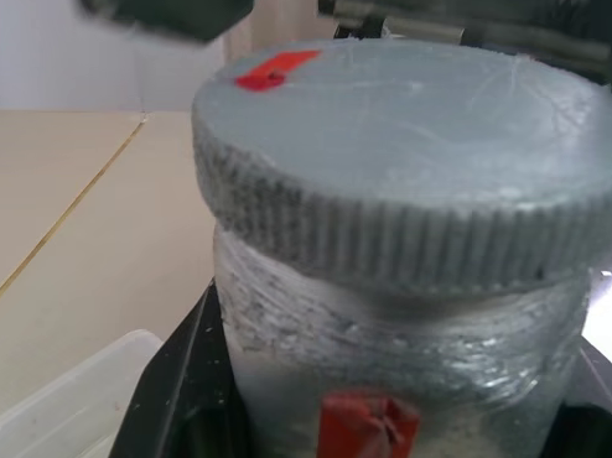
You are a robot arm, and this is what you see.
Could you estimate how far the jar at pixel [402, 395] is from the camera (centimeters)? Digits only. 5.4
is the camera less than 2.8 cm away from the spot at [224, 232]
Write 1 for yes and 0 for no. 0
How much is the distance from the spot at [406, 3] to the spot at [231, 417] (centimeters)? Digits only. 9.3
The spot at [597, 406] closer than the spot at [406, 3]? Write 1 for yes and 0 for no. 1
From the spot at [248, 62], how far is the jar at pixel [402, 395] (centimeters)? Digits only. 4.7
